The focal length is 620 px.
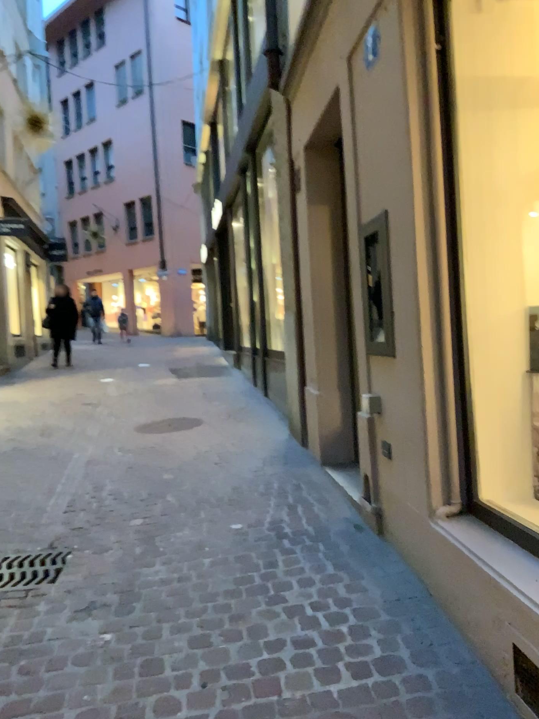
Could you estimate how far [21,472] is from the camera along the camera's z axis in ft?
15.5

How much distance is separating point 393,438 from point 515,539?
2.70ft

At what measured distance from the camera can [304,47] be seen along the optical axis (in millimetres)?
3956

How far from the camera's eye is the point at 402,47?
93.8 inches

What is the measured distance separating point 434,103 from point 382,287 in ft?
2.58

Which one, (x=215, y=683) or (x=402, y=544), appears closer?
(x=215, y=683)

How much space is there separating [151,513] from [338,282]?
1.97 m

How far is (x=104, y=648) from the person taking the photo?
7.52 ft

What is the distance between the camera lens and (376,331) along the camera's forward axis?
287cm

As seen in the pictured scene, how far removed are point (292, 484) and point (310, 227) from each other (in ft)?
6.09

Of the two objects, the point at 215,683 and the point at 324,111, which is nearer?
the point at 215,683

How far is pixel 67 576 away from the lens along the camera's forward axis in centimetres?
293

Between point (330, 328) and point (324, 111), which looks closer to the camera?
point (324, 111)

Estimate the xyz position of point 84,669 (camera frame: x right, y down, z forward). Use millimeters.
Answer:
(-652, 1093, 2179)

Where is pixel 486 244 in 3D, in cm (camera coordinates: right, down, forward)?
(85, -45, 240)

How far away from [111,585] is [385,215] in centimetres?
206

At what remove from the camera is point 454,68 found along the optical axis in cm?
238

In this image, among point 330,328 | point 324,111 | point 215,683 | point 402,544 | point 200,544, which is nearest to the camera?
point 215,683

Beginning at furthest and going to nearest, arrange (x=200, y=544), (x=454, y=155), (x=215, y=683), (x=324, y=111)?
(x=324, y=111), (x=200, y=544), (x=454, y=155), (x=215, y=683)

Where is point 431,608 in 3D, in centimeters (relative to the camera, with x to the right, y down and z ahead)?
(63, 97, 240)

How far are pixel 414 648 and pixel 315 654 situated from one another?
0.34m

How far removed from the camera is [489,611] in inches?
75.7

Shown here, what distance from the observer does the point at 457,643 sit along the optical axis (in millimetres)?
2157
